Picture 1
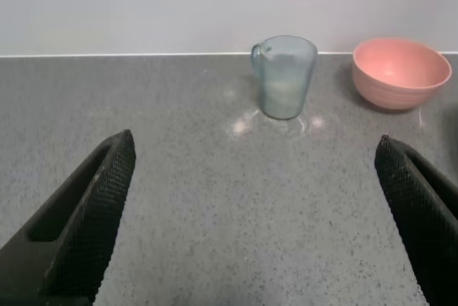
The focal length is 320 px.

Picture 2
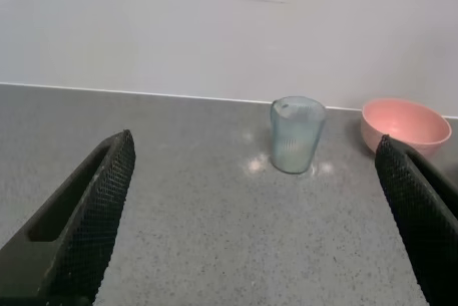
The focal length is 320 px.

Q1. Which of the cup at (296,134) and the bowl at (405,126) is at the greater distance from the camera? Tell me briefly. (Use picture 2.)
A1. The bowl is farther.

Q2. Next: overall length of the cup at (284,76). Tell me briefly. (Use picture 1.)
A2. 12.7 centimetres or so.

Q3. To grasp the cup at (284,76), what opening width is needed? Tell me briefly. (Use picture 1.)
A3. Looks like 8.8 centimetres.

